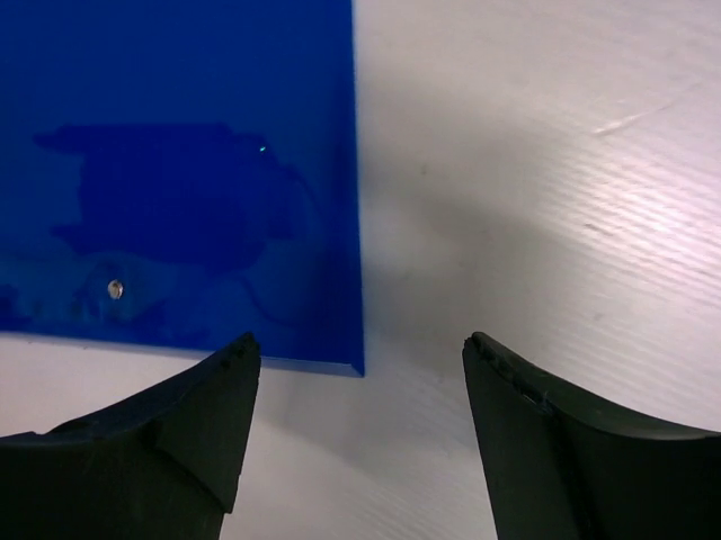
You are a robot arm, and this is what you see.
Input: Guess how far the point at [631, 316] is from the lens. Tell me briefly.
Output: I'd say 0.147 m.
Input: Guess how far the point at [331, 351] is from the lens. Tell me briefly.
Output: I'd say 0.180 m.
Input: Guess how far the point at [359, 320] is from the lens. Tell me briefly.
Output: I'd say 0.174 m.
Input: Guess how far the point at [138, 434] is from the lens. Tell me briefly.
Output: I'd say 0.070 m.
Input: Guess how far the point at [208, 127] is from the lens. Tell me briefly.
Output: I'd say 0.179 m.
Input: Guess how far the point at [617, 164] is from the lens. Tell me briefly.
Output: I'd say 0.140 m.
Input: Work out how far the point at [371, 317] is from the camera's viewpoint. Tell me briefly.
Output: Roughly 0.176 m.
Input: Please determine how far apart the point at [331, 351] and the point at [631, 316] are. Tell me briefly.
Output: Just about 0.109 m.
